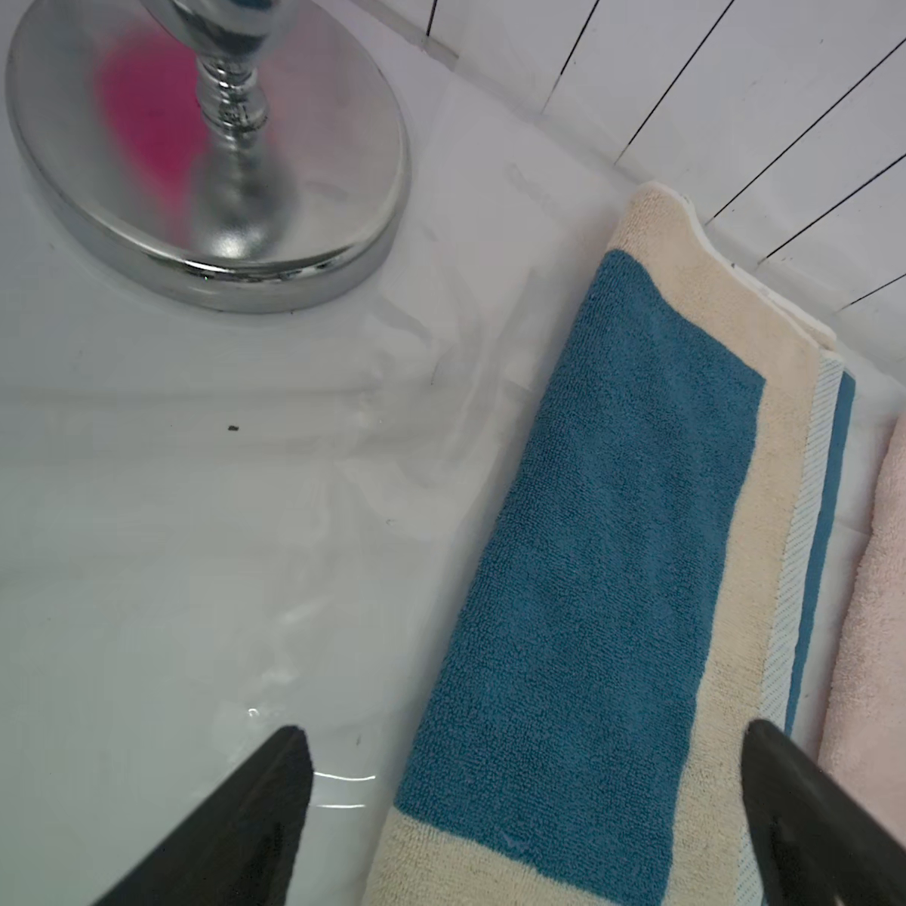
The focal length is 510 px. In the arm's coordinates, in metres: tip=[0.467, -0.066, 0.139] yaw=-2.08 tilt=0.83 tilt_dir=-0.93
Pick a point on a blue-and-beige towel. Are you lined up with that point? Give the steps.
Blue-and-beige towel: at (601, 549)
Where the gripper would land, going straight down: (372, 669)
Offset right in the picture ≈ 0.102 m
Offset up in the picture ≈ 0.045 m
Picture right, in the arm's axes = (cos(yaw), sin(yaw)) = (cos(-2.08), sin(-2.08)) = (-0.487, -0.873)
Picture up, in the arm's axes = (-sin(yaw), cos(yaw)) = (0.873, -0.487)
Move = offset right × picture right + offset up × picture up = 0.102 × (-0.487, -0.873) + 0.045 × (0.873, -0.487) = (-0.010, -0.111) m
Target = tip + move = (0.467, -0.066) + (-0.010, -0.111) = (0.457, -0.177) m
Distance to move = √((-0.010)² + (-0.111)²) = 0.111 m
Lined up (within 0.02 m)? 0.111 ≥ 0.02, so no
